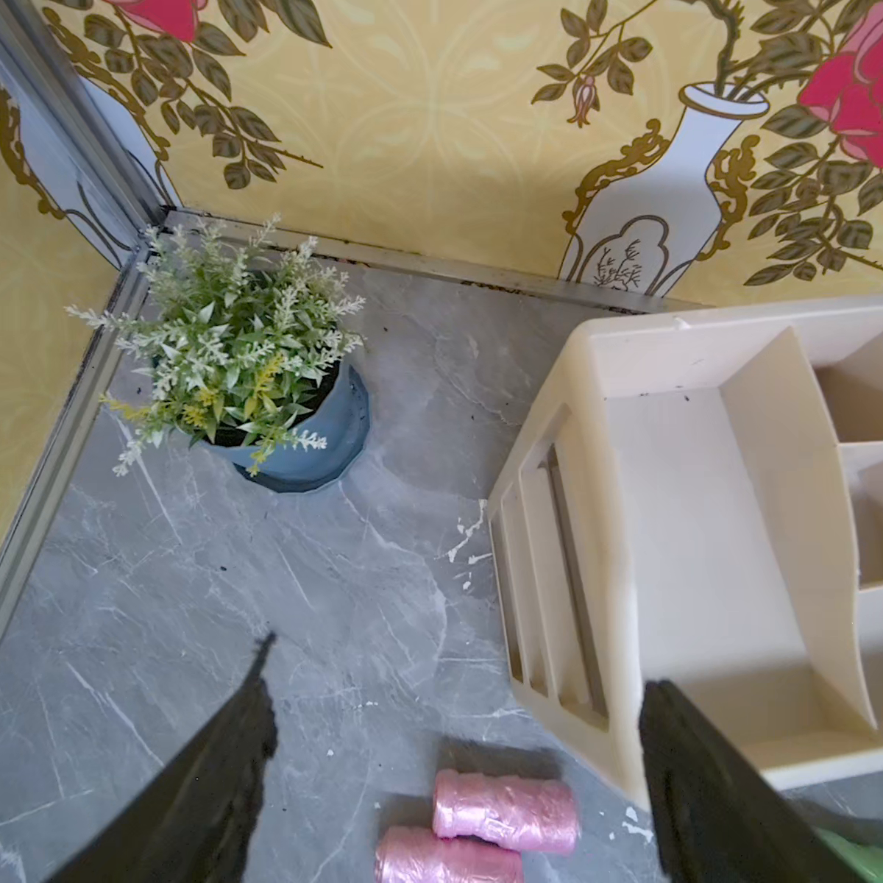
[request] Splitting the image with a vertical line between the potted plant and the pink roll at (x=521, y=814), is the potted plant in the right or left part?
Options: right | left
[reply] left
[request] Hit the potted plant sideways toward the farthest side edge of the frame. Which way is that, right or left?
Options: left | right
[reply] right
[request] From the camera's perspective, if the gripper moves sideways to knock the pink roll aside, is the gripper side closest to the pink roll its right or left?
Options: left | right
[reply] right
